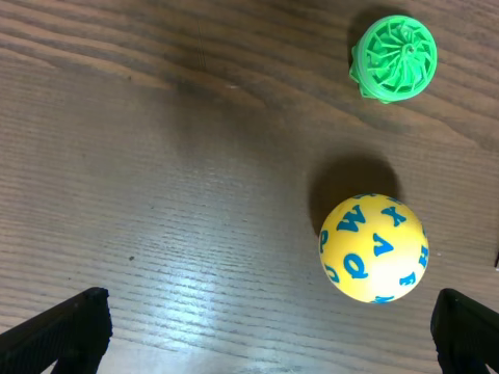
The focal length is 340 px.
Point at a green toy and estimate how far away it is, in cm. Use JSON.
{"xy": [394, 52], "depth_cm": 20.5}
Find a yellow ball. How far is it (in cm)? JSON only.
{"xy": [373, 242], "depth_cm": 18.2}
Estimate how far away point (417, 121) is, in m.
0.240
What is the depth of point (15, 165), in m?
0.215
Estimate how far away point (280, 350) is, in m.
0.247
